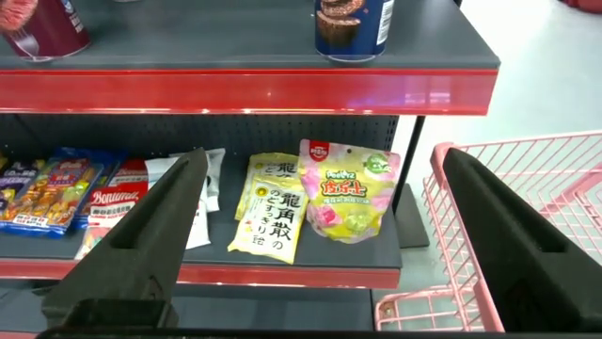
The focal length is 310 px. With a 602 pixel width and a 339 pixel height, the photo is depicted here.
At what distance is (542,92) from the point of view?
1993 mm

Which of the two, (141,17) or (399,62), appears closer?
(399,62)

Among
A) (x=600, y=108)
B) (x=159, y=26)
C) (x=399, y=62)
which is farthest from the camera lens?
(x=600, y=108)

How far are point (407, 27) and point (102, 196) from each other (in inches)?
26.63

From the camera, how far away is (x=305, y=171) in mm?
552

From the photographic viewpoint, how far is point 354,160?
52.3 centimetres

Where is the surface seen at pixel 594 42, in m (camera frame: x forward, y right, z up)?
(2.367, 2.289, 0.985)

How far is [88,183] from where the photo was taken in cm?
71.0

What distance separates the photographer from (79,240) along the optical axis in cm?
64.2

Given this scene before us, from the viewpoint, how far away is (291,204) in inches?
25.78

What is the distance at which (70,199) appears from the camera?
683mm

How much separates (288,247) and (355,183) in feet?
0.611

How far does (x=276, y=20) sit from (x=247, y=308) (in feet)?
2.738

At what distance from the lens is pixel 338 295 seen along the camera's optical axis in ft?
3.082

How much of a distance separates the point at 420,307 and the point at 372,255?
538 millimetres

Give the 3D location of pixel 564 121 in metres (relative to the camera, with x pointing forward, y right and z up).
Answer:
(1.808, 1.578, 0.293)

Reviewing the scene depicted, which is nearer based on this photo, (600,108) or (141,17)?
(141,17)

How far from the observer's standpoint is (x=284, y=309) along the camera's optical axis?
36.31 inches

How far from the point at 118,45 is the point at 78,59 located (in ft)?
0.127

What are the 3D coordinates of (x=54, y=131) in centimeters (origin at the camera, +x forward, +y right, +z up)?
(76.4, -60.7, 9.7)

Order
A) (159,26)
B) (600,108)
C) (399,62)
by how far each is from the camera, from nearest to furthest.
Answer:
1. (399,62)
2. (159,26)
3. (600,108)

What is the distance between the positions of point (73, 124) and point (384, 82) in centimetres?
78.3

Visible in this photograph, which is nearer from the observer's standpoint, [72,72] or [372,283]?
[72,72]
